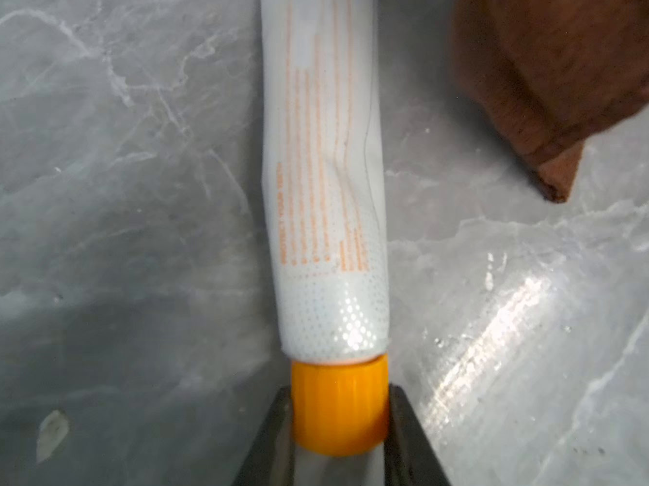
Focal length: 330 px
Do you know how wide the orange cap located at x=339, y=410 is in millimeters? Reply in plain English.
The orange cap located at x=339, y=410: about 26 mm.
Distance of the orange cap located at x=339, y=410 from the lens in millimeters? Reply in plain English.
Maybe 84 mm.
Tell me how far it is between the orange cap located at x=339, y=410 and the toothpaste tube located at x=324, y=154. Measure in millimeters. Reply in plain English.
Just about 69 mm.
